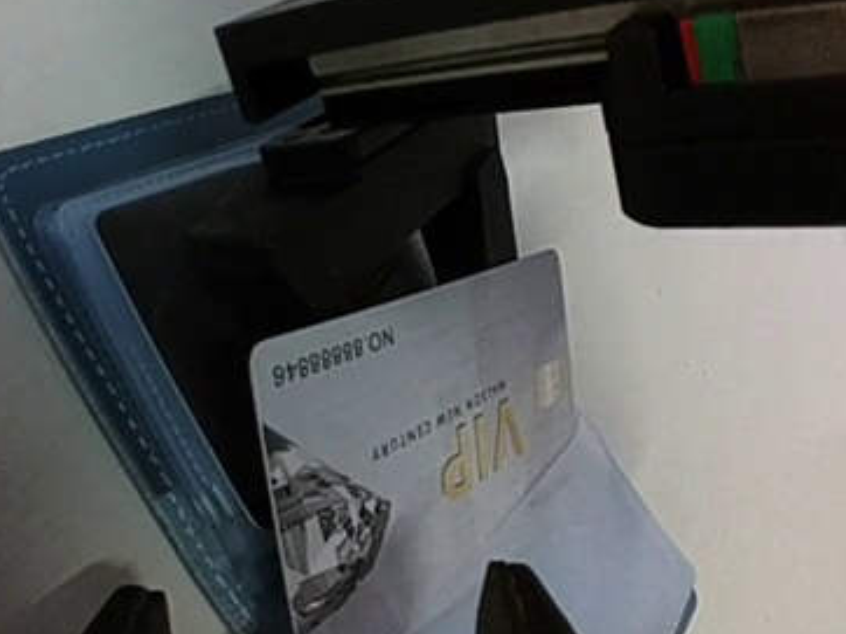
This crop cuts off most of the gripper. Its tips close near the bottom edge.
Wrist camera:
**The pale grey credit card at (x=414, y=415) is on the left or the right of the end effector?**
right

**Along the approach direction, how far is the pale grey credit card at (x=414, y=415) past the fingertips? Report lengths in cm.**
3.2

